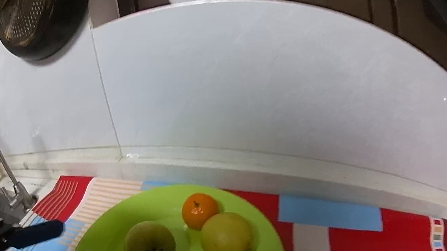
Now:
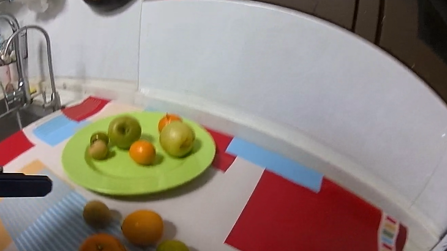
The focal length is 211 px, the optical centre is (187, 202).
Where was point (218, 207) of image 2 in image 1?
out of view
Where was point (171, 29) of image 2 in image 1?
[150, 61]
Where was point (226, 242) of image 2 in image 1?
out of view
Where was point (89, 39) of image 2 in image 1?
[36, 101]
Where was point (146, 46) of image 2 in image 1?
[118, 94]
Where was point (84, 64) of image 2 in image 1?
[41, 135]
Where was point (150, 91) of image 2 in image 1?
[141, 155]
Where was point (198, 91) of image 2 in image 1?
[213, 143]
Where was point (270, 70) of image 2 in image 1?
[310, 98]
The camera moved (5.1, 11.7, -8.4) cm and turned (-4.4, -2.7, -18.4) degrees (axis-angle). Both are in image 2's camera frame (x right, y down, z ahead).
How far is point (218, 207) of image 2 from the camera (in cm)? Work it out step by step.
In image 1: out of view, so can't triangulate
Estimated depth ≈ 23.5 cm
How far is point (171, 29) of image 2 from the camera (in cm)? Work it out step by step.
In image 1: (150, 61)
Lens distortion: too large to triangulate
Estimated depth ≈ 27.4 cm
